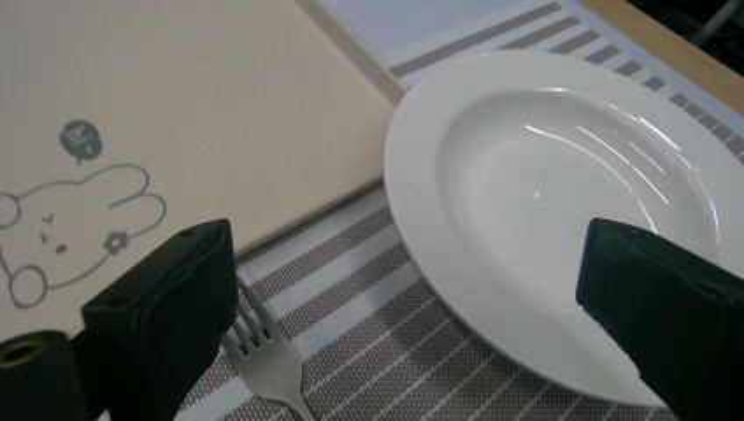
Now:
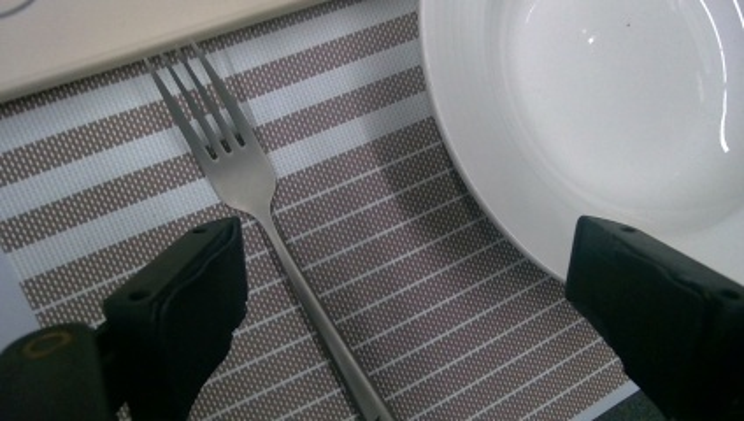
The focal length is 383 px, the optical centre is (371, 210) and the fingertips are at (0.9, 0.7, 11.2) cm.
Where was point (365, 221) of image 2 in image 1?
[388, 384]
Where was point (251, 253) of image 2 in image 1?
out of view
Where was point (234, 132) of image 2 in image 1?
[261, 328]
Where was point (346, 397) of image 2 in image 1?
out of view
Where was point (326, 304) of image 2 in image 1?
out of view
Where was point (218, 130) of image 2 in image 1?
[248, 329]
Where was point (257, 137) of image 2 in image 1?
[280, 329]
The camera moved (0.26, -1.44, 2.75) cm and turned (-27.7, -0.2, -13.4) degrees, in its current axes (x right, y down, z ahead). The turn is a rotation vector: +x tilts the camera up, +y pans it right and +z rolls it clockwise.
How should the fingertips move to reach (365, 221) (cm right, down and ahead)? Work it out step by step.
Same point in image 1: (388, 384)
Lens distortion: small
Corrected for the turn = (388, 384) rotated by (27.7, 0.2, 13.4) degrees = (371, 189)
Disparity in y = 189 − 221 = -32 px
Pixels from centre = 189 − 210 = -21 px
Depth = (focal length × move down − pixels from centre × move ahead) / disparity = (383 × (-1.44) − (-21) × 2.75) / (-32) = (-551.52 − (-57.75)) / (-32) = -493.77 / (-32) = 15.4 cm
Right of the camera = (x − centre x) × depth / focal length = (365 − 371) × 15.4 / 383 = -0.2 cm
Down from the camera = (y − centre y) × depth / focal length = (221 − 210) × 15.4 / 383 = 0.4 cm
From the fingertips = (right, down, depth) − fingertips = (-0.2, 0.4, 15.4) − (0.9, 0.7, 11.2) = (-1.1, -0.3, 4.2) cm
Between the fingers? no
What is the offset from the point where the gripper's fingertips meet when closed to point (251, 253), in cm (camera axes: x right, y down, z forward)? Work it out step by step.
Same point in image 1: out of view, so can't triangulate
Estimated depth ≈ 15.2 cm
Right of the camera = (x − centre x) × depth / focal length = (251 − 371) × 15.2 / 383 = -4.8 cm
Down from the camera = (y − centre y) × depth / focal length = (253 − 210) × 15.2 / 383 = 1.7 cm
From the fingertips = (right, down, depth) − fingertips = (-4.8, 1.7, 15.2) − (0.9, 0.7, 11.2) = (-5.7, 1.0, 4.0) cm
Between the fingers? no
